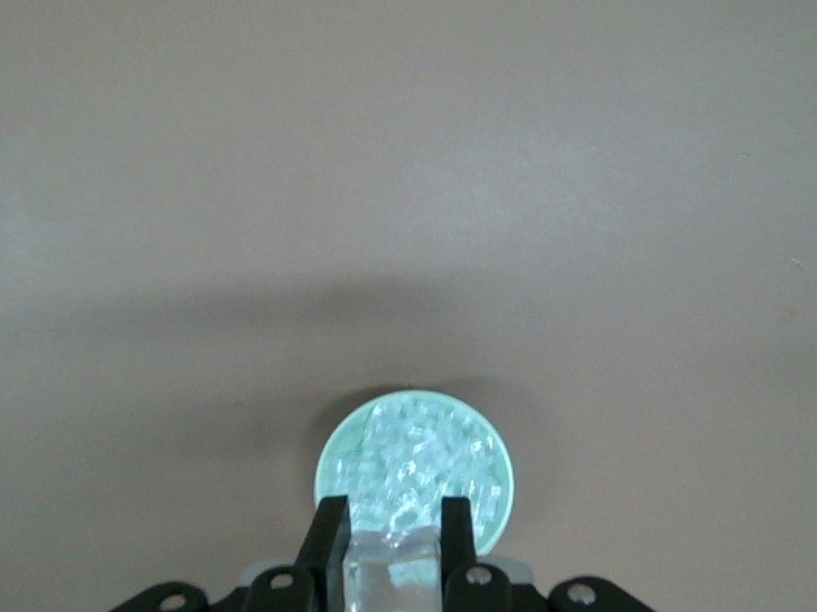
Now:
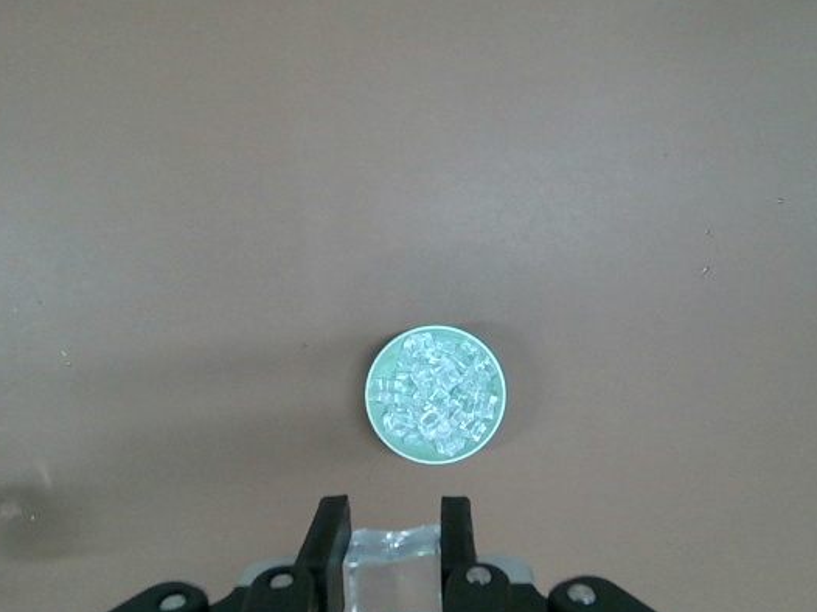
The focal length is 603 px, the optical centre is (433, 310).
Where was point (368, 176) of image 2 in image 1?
[330, 171]
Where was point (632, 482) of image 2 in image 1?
[675, 590]
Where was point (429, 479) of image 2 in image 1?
hidden
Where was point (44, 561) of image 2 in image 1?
out of view
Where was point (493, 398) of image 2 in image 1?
[495, 489]
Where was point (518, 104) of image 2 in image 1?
[542, 76]
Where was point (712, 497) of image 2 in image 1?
out of view
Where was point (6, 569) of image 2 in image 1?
out of view
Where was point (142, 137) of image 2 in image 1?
[9, 106]
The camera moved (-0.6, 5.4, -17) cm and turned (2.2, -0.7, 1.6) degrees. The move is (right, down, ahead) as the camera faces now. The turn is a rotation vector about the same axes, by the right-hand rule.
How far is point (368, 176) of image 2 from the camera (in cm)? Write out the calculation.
Match in image 1: (330, 171)
Lens distortion: small
Corrected for the turn = (330, 171) rotated by (-2.2, 0.7, -1.6) degrees = (335, 198)
Disparity in x = 335 - 368 = -33 px
Pixels from centre = 335 - 433 = -98 px
Depth = (focal length · move right - pixels from centre · move ahead) / disparity = (603 · (-0.6) - (-98) · (-17)) / (-33) = (-361.8 - 1666) / (-33) = -2027.8 / (-33) = 61.4 cm
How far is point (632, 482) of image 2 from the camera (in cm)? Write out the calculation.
Match in image 1: (675, 590)
Lens distortion: small
Corrected for the turn = (675, 590) rotated by (-2.2, 0.7, -1.6) degrees = (696, 613)
Disparity in y = 613 - 482 = 131 px
Pixels from centre = 613 - 310 = 303 px
Depth = (focal length · move down - pixels from centre · move ahead) / disparity = (603 · 5.4 - 303 · (-17)) / 131 = (3256.2 - (-5151)) / 131 = 8407.2 / 131 = 64.2 cm
